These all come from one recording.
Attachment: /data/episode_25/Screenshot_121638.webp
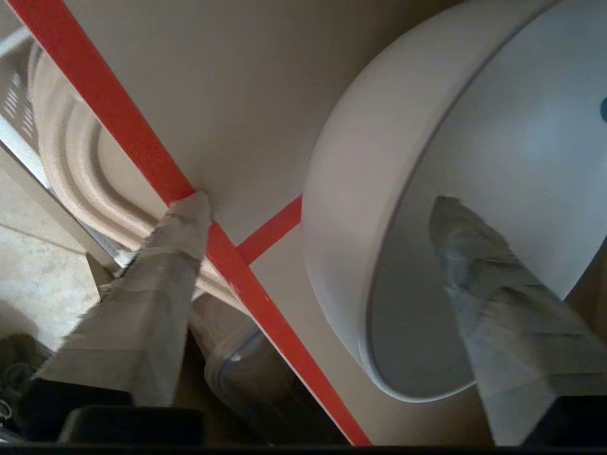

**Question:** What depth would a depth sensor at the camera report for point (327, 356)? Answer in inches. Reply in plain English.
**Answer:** Its depth is about 7.9 inches.

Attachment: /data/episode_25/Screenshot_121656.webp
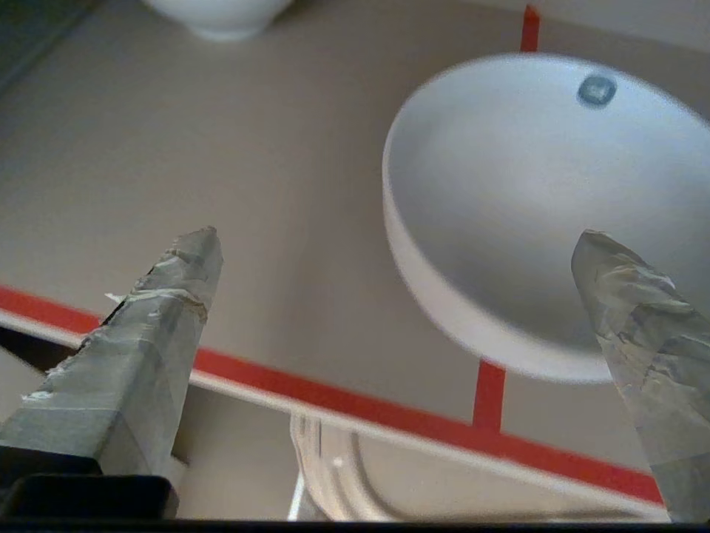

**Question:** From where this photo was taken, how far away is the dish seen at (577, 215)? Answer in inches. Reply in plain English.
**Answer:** It's 7.4 inches away.

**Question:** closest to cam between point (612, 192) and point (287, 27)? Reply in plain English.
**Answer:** Point (612, 192) is closer.

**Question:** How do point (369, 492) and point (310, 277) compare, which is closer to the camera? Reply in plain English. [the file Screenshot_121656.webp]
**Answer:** Point (310, 277) is nearer the lens.

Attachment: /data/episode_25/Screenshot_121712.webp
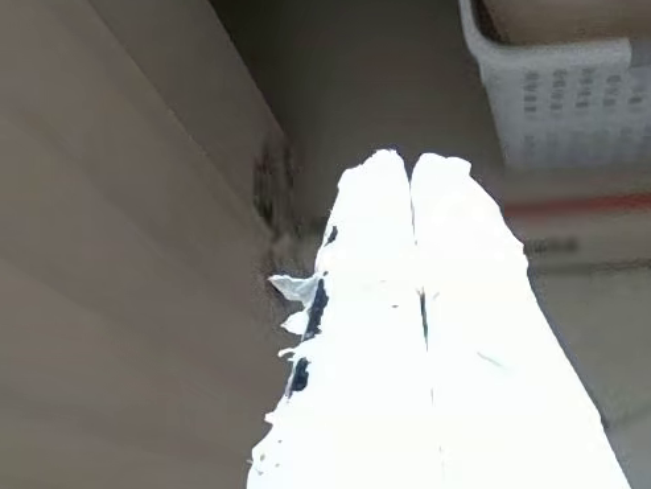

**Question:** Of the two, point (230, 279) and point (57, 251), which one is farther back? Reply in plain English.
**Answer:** Point (230, 279), by depth.

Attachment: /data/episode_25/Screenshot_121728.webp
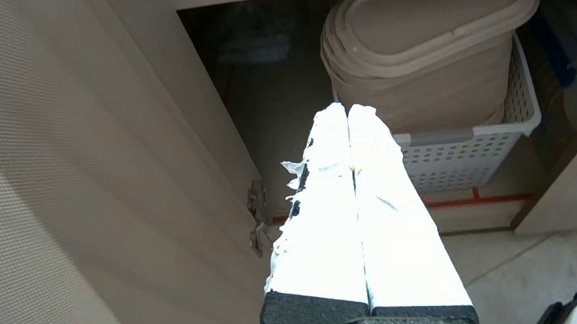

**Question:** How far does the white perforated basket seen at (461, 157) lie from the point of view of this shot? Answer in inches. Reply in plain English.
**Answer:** Maybe 22.6 inches.

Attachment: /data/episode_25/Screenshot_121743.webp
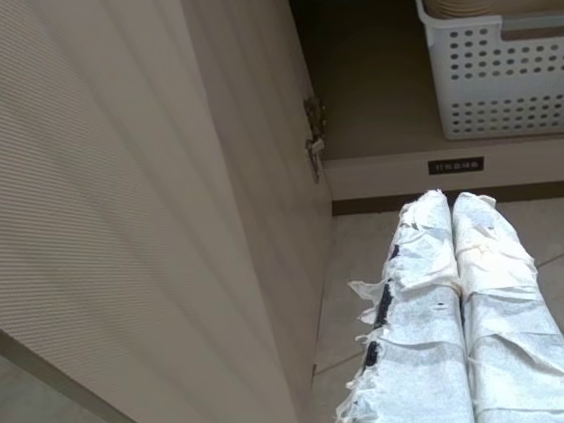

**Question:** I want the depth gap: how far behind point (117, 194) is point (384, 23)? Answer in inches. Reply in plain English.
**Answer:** By about 26.5 inches.

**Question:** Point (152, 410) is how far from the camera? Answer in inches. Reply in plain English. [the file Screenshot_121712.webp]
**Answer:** Looks like 15.7 inches.

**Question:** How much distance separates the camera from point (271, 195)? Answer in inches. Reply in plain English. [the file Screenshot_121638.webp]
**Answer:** That's 6.3 inches.

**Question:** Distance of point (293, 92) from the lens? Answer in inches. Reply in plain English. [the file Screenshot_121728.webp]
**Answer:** Around 33.1 inches.

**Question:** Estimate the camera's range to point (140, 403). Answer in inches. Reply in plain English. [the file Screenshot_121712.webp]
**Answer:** I'd say 15.2 inches.

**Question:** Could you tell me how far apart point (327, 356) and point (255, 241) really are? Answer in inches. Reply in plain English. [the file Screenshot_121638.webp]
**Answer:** Roughly 3.0 inches in a straight line.

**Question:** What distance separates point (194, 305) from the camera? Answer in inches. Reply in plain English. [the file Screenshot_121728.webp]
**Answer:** About 15.6 inches from the camera.

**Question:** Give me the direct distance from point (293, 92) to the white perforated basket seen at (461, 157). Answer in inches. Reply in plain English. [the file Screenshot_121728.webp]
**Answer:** That's roughly 15.2 inches.

